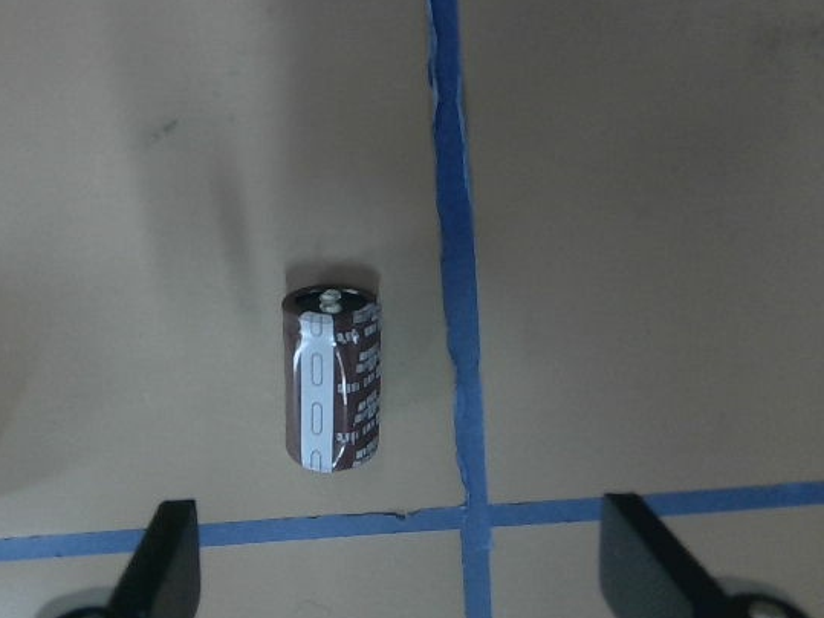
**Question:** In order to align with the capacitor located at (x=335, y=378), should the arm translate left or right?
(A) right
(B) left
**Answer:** (B) left

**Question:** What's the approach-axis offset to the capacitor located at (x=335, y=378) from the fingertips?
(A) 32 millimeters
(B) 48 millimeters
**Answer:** (B) 48 millimeters

